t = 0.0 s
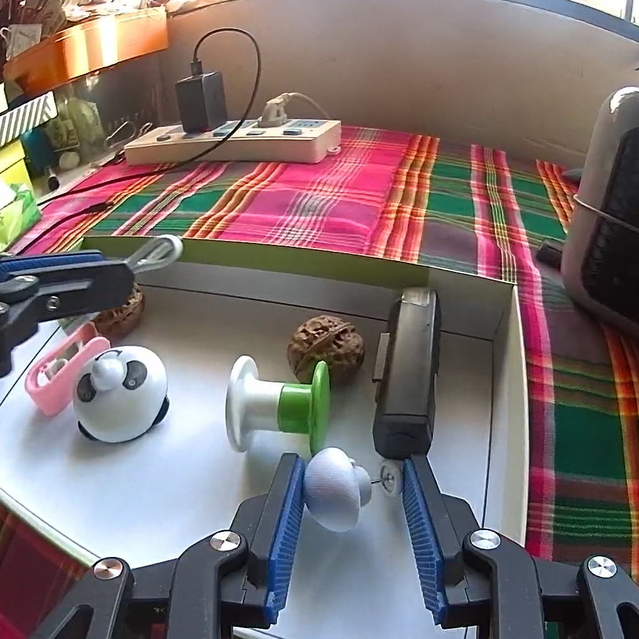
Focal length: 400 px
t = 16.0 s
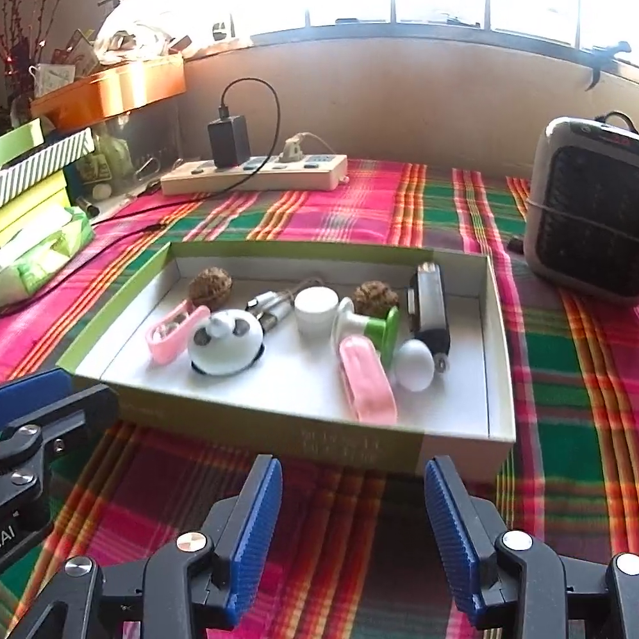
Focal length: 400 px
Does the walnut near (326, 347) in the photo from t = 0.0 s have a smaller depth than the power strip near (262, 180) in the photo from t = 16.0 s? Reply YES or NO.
YES.

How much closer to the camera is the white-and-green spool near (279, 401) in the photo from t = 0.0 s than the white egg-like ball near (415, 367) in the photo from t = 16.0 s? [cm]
6.7

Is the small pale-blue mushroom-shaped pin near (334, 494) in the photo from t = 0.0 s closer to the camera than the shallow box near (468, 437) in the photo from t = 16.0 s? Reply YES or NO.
YES.

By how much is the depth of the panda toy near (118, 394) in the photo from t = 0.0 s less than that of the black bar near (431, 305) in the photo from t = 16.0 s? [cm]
8.0

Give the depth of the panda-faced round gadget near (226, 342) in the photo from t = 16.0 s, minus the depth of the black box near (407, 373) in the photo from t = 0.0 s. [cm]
8.4

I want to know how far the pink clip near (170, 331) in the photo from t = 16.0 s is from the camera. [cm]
23.7

